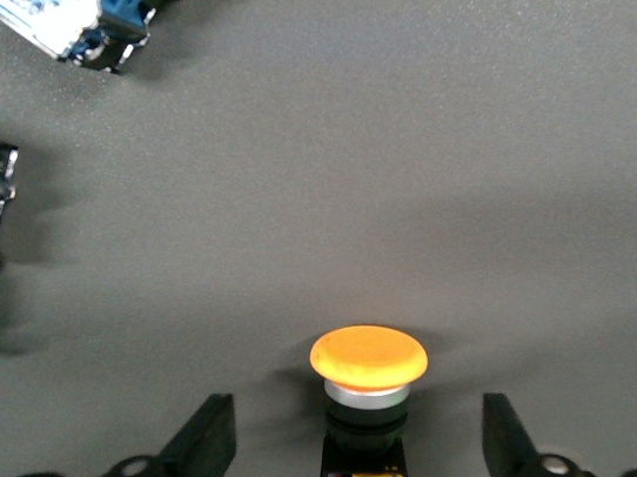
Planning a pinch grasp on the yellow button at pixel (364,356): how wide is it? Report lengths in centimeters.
3.9 centimeters
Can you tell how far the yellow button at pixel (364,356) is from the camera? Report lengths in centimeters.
14.9 centimeters
